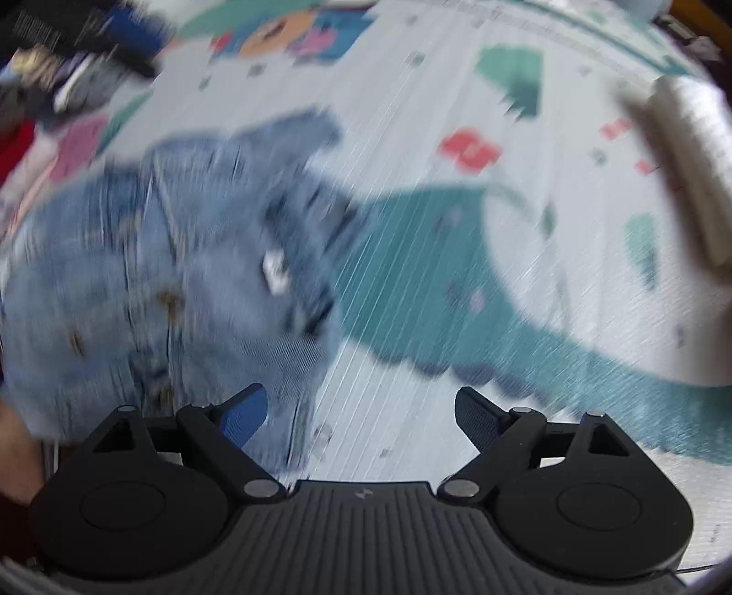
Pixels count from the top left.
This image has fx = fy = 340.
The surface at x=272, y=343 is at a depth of 0.243 meters.
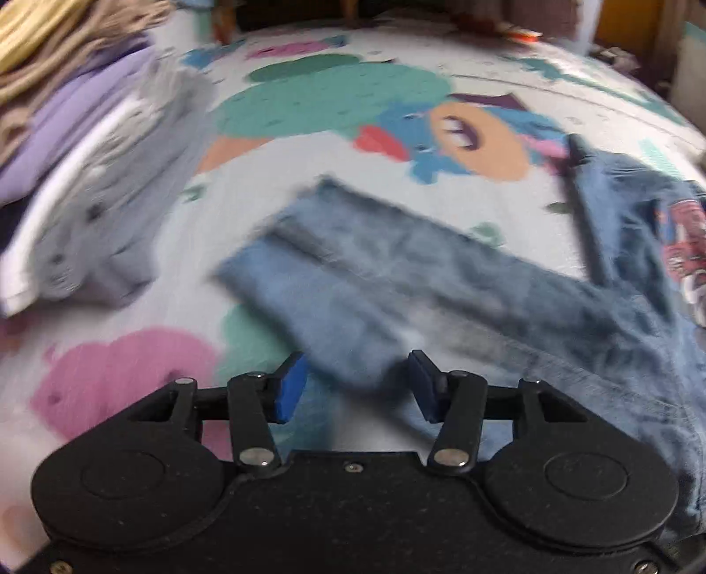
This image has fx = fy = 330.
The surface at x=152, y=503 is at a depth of 0.041 meters.
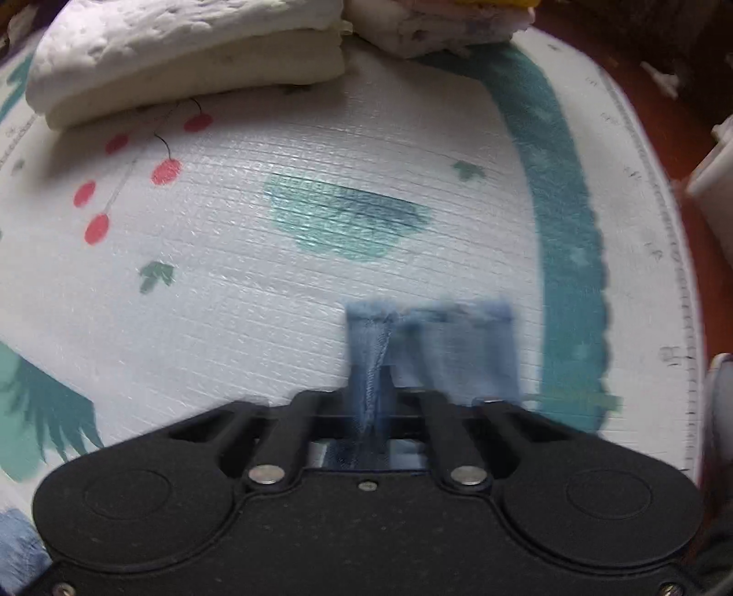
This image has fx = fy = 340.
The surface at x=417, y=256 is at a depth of 0.230 meters.
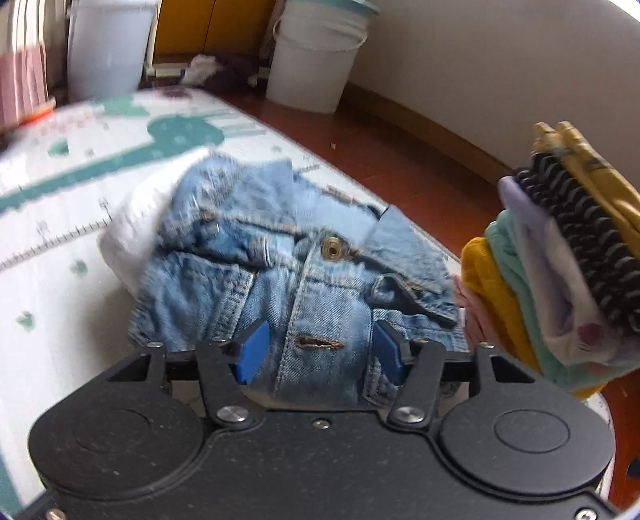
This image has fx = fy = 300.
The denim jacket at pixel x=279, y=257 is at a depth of 0.178 meters.
